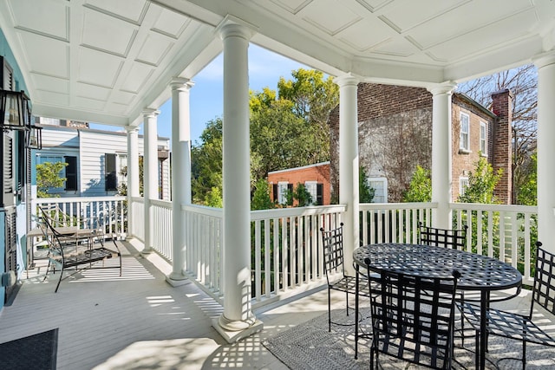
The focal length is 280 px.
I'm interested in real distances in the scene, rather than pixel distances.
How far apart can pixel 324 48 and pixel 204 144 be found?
16.0 metres

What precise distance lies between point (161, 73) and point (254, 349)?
12.8ft

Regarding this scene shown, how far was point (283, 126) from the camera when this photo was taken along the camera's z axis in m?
16.0

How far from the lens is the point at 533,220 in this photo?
20.9 feet

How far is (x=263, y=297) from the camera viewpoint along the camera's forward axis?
10.4 ft

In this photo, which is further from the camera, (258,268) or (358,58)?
(358,58)

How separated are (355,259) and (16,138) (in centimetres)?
491

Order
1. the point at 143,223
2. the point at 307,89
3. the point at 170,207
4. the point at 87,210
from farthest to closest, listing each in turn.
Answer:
the point at 307,89, the point at 87,210, the point at 143,223, the point at 170,207

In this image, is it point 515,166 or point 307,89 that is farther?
point 307,89

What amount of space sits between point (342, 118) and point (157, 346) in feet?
11.2

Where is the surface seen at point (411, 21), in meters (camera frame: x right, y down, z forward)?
(1.42, -1.73, 3.01)

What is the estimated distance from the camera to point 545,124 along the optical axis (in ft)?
11.0

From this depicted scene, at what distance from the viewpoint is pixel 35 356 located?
2289mm

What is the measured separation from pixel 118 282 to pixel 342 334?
3.23 meters

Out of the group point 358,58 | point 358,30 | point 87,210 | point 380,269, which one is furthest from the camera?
point 87,210

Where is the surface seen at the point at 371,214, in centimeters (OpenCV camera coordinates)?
(140, 44, 424)

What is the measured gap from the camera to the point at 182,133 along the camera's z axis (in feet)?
13.0

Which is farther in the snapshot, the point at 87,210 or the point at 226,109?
the point at 87,210

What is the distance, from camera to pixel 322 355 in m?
2.25

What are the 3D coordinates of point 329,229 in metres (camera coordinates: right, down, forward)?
(0.71, 0.61, 3.93)

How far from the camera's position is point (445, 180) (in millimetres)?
4336

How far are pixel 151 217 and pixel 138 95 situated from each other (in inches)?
89.9

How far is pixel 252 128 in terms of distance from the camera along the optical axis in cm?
1609
